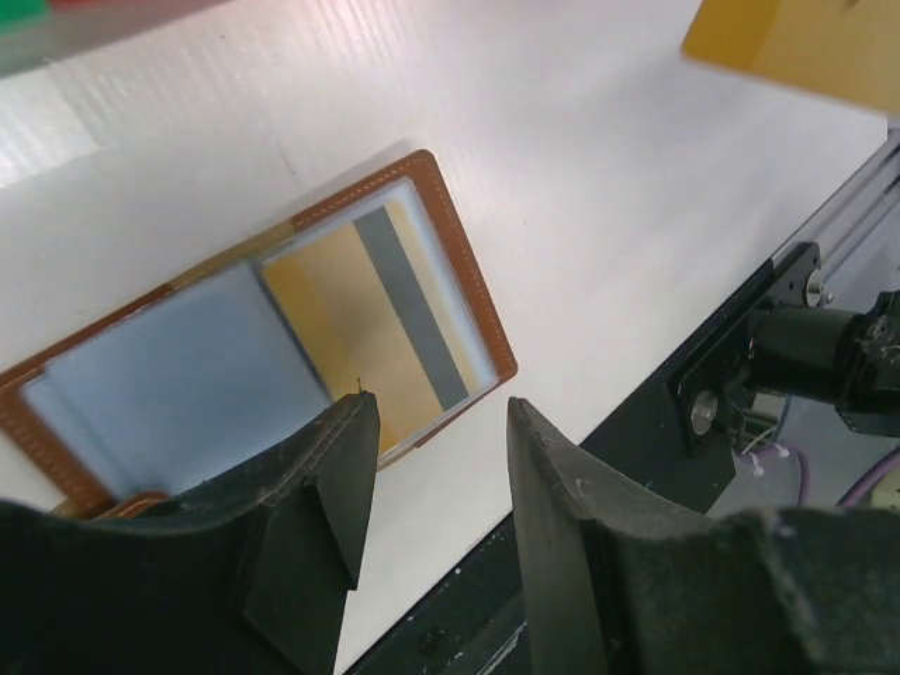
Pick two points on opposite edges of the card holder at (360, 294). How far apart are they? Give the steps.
Real size: about 15.3 cm
Opposite edges: (57, 485), (477, 269)
Size in the image = sqrt((477 - 57)^2 + (485 - 269)^2) = 472 px
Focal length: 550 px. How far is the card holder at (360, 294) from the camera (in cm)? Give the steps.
Distance = focal length * real size / size in the image = 550 * 15.3 / 472 = 17.8 cm
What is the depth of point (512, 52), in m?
0.230
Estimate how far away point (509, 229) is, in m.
0.246
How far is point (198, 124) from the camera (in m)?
0.167
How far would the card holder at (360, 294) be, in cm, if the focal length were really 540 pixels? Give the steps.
Distance = focal length * real size / size in the image = 540 * 15.3 / 472 = 17.5 cm
